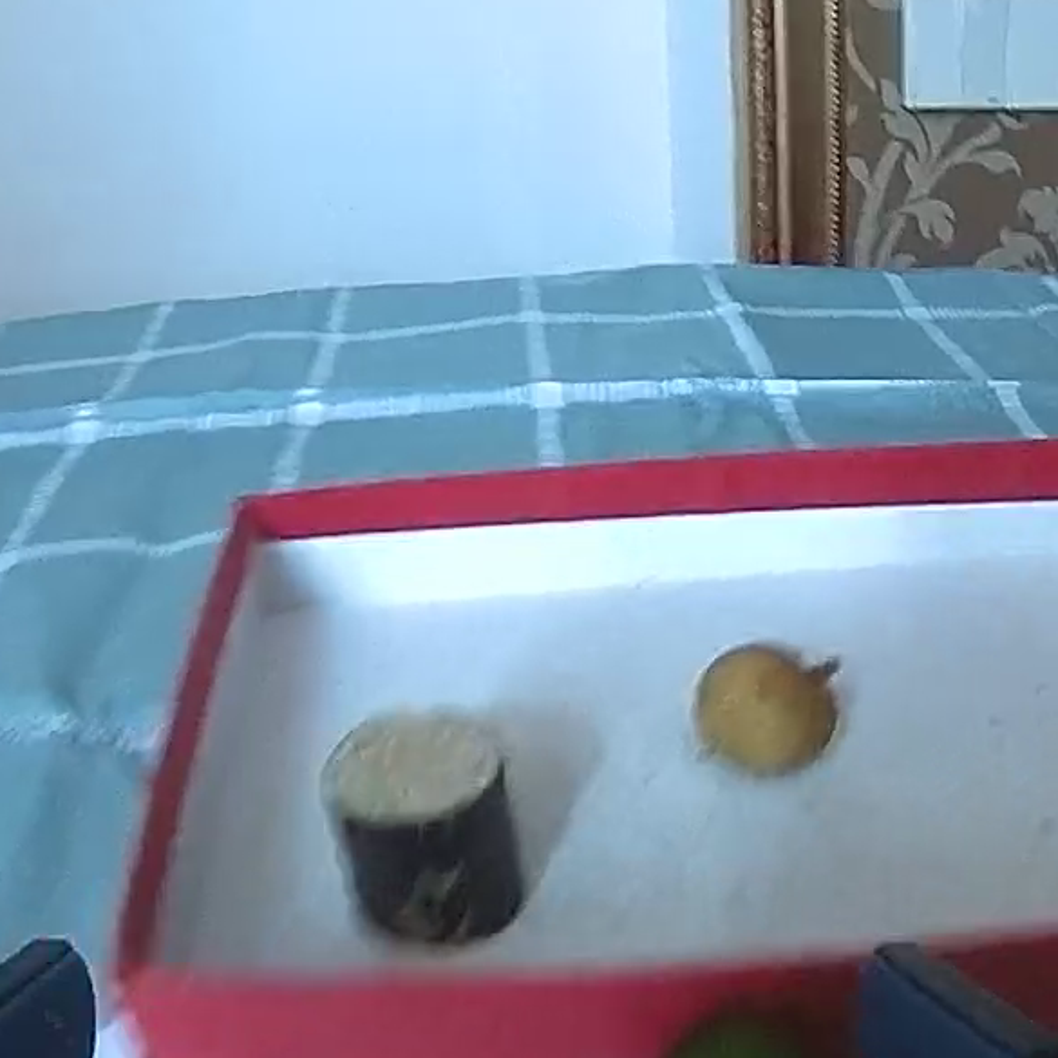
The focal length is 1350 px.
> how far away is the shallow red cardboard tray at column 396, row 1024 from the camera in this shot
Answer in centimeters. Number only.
21
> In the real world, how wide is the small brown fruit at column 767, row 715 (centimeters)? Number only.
3
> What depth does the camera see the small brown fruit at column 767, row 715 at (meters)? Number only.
0.28
